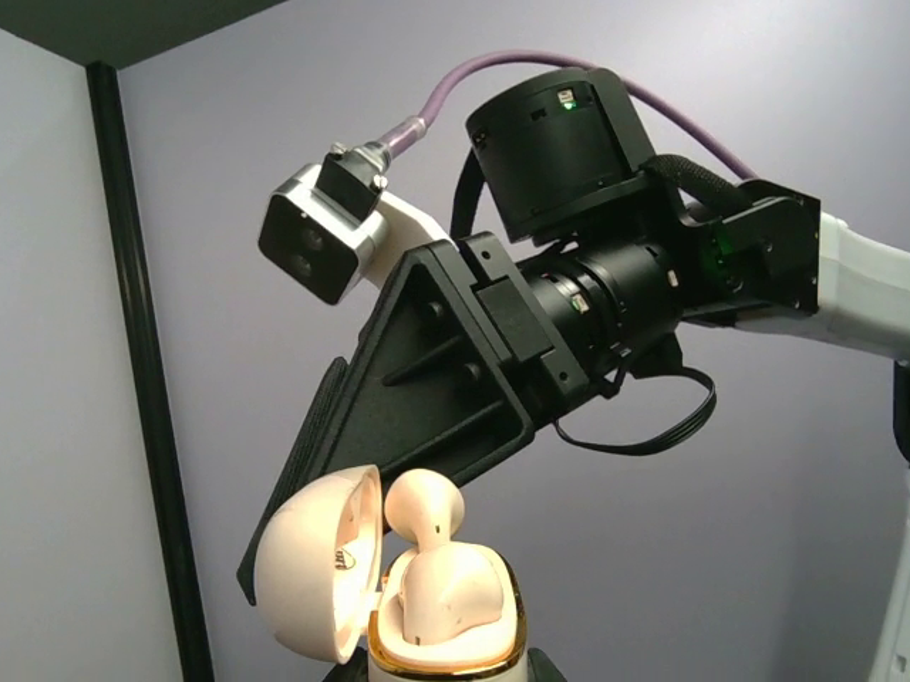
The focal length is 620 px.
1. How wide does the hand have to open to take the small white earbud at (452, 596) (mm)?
Probably around 13 millimetres.
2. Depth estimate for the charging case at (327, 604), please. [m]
It's about 0.075 metres away.
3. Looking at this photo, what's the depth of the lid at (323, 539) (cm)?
I'd estimate 7.7 centimetres.
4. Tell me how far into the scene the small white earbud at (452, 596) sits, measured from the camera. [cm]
7.9 centimetres from the camera.
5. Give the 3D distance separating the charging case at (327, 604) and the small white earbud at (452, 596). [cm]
Estimated: 1.6 centimetres.
